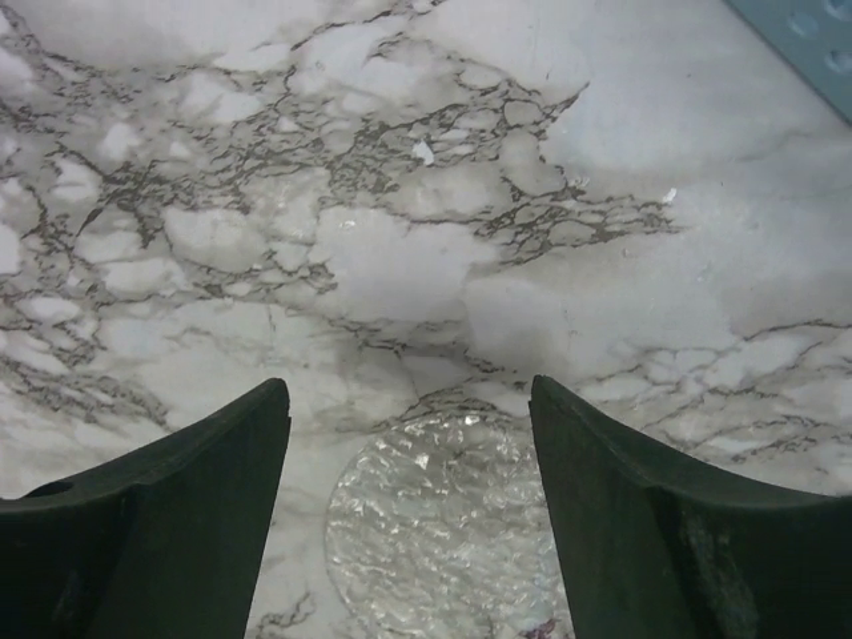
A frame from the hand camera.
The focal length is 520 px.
| side offset from the gripper to the blue basket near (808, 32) | Right: 112 mm |
| tool tip to the blue basket along axis | 73 mm |
